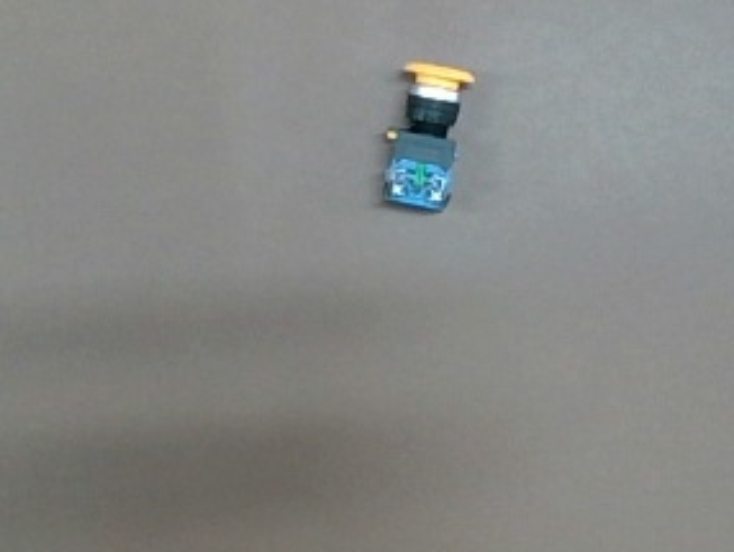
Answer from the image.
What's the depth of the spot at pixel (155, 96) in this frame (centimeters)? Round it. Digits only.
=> 57
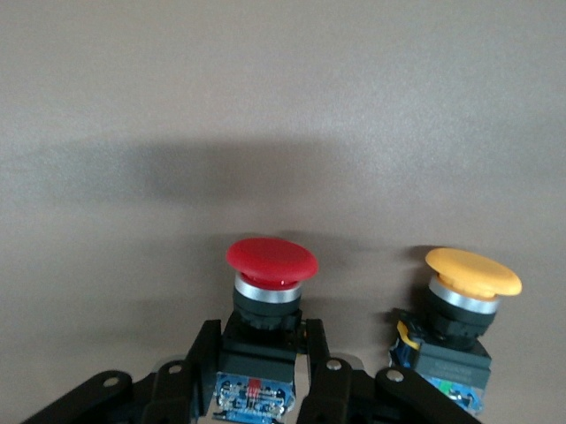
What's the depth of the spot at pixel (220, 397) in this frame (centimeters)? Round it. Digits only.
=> 14
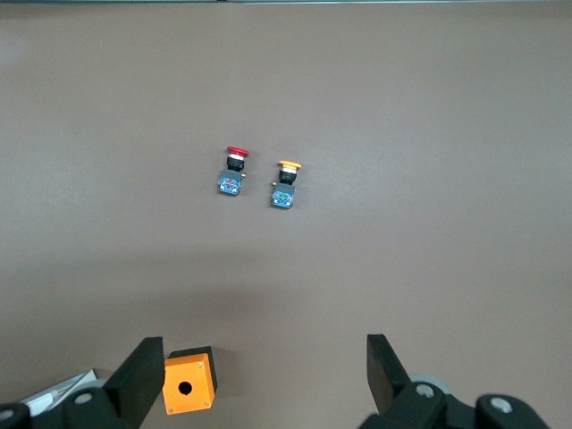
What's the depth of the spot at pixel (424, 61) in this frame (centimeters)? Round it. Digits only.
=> 60
